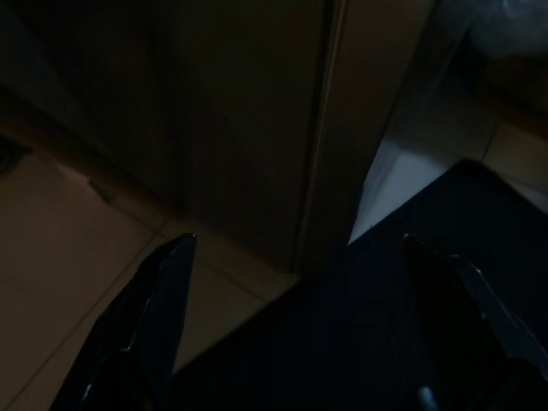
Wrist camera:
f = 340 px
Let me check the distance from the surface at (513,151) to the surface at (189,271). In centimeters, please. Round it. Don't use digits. one hundred centimetres
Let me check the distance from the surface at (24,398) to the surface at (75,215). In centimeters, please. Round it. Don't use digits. thirty-eight centimetres
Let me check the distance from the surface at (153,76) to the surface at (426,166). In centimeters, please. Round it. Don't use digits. seventy centimetres
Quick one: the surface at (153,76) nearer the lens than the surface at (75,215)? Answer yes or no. yes
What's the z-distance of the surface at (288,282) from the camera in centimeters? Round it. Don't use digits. seventy-one centimetres
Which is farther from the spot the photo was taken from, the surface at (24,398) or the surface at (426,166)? the surface at (426,166)
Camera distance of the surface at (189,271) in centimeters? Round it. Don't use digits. ten centimetres
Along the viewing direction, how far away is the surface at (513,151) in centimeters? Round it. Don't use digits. eighty-six centimetres
